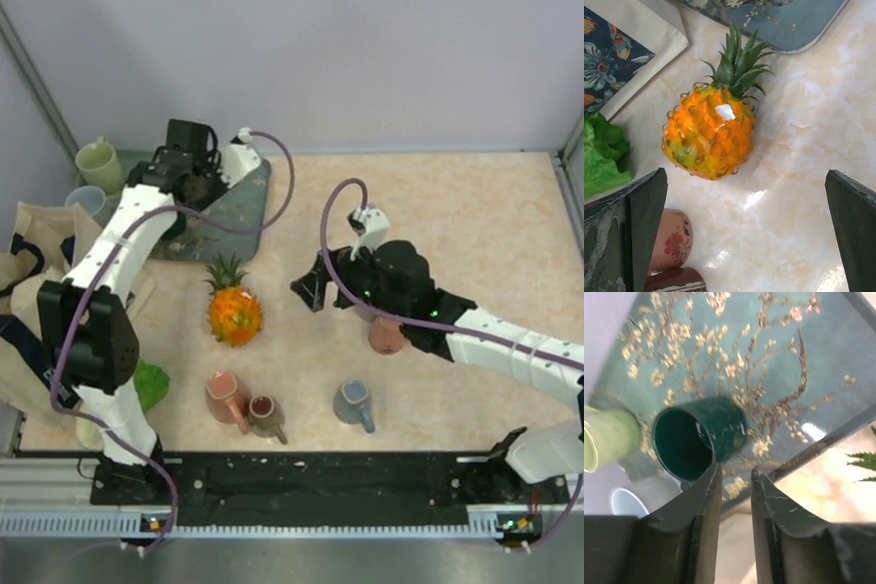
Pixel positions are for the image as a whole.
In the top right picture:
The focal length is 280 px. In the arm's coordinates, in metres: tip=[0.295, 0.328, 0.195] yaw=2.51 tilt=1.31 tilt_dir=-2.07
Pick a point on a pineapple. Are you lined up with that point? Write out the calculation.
Pineapple: pixel (709, 133)
Spot straight below the gripper: (825, 218)
Offset right in the image ≈ -0.089 m
Offset up in the image ≈ 0.080 m
Image right, in the arm's axes = (cos(yaw), sin(yaw)) = (cos(2.51), sin(2.51)) = (-0.807, 0.590)
Image up, in the arm's axes = (-sin(yaw), cos(yaw)) = (-0.590, -0.807)
Move = offset right × image right + offset up × image up = -0.089 × (-0.807, 0.590) + 0.080 × (-0.590, -0.807) = (0.025, -0.117) m
Goal = tip + move = (0.295, 0.328) + (0.025, -0.117) = (0.320, 0.211) m
Distance to move = √(0.025² + (-0.117)²) = 0.120 m
Lined up (within 0.02 m)? 0.120 ≥ 0.02, so no
